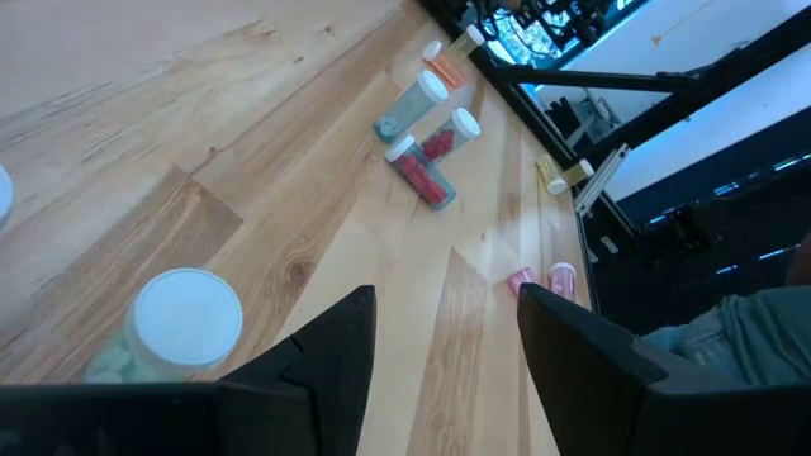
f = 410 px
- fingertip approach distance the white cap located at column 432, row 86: 22.8cm
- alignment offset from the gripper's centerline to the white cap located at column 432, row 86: right by 0.6cm, up by 5.3cm
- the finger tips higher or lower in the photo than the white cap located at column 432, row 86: lower
